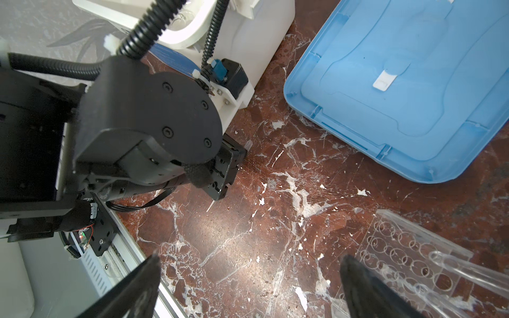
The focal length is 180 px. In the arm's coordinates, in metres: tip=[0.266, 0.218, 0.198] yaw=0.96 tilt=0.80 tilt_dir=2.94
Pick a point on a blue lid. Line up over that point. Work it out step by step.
Blue lid: pixel (398, 77)
Spot straight below the gripper: (294, 228)
Offset right in the image ~ 0.156 m
Offset up in the image ~ 0.192 m
Image right, in the arm's axes = (cos(yaw), sin(yaw)) = (cos(0.96), sin(0.96)) = (0.574, 0.819)
Image up, in the arm's axes = (-sin(yaw), cos(yaw)) = (-0.819, 0.574)
Move = offset right * image right + offset up * image up = 0.156 * (0.574, 0.819) + 0.192 * (-0.819, 0.574) = (-0.068, 0.238) m
Target = tip + move = (0.266, 0.218) + (-0.068, 0.238) = (0.198, 0.456) m
Length of the move = sqrt((-0.068)**2 + 0.238**2) = 0.248 m
Already lined up (within 0.02 m)? 0.248 >= 0.02, so no
